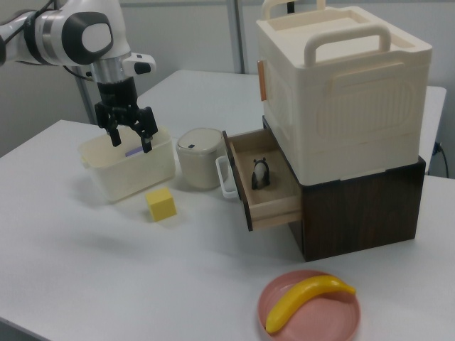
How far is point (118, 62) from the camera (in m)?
0.84
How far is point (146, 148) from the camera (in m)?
0.94
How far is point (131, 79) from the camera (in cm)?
89.8
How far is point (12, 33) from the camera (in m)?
0.76
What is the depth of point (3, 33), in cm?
73.8
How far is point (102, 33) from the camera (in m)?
0.77
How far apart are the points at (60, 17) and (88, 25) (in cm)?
4.8
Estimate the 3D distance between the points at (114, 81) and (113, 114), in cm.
8.4
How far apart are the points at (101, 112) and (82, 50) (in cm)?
22.8
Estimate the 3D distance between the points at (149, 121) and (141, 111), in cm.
2.7
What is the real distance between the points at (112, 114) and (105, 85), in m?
0.07
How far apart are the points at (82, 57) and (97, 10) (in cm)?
9.6
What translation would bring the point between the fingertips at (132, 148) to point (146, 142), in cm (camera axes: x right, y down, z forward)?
3.9, -1.0, -4.3
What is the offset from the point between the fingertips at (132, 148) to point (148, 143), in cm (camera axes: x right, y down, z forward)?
4.3, -0.7, -4.1
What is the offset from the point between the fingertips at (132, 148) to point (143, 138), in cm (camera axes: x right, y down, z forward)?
3.4, -1.7, -4.8
